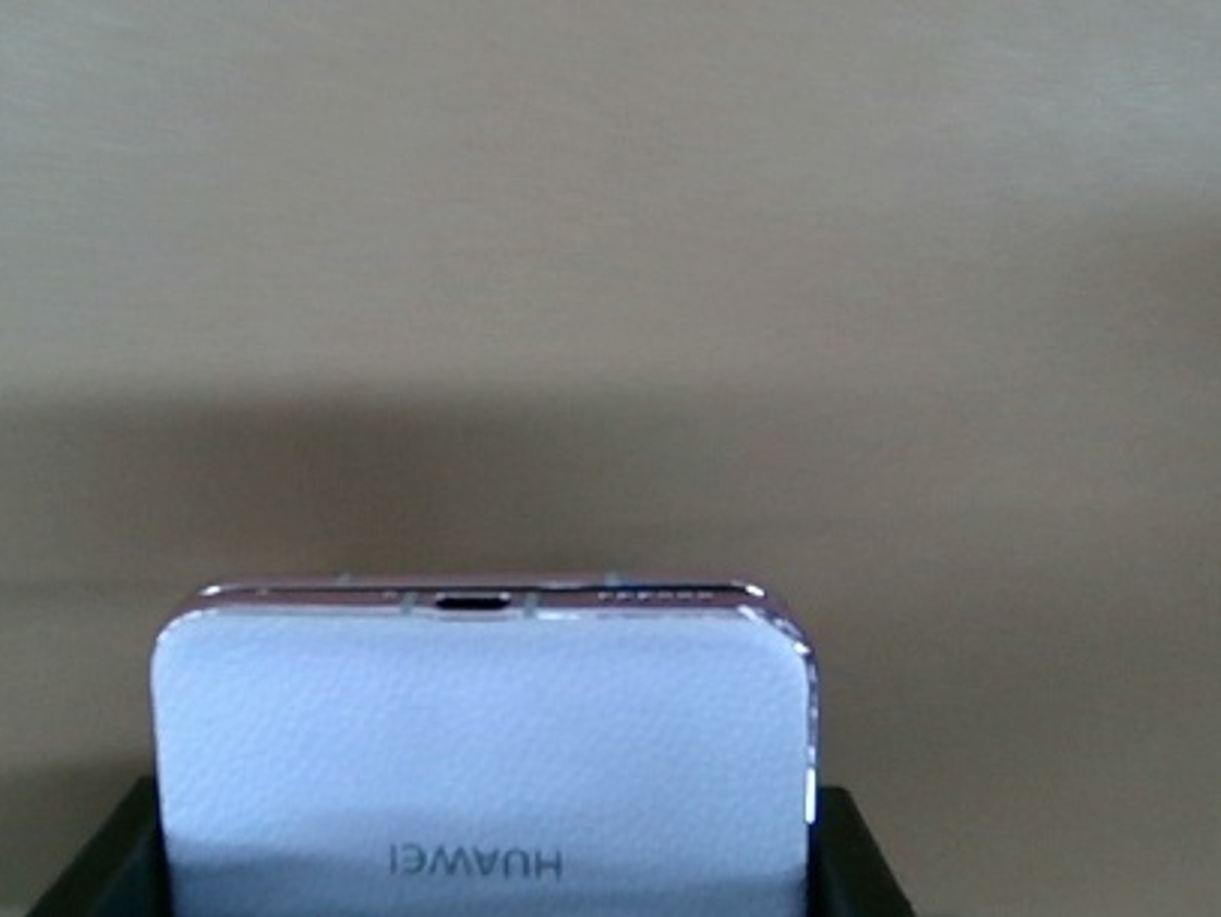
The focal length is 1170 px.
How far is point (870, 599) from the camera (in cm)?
22.5
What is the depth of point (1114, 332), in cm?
23.3
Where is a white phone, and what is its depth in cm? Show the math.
Pixel: (485, 822)
Endpoints: (166, 832), (807, 832)
Apparent span = 807 - 166 = 641 px
Actual span ≈ 7.4 cm
Depth = focal length * actual span / apparent span = 1170 * 7.4 / 641 = 13.5 cm
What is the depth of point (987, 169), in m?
0.22
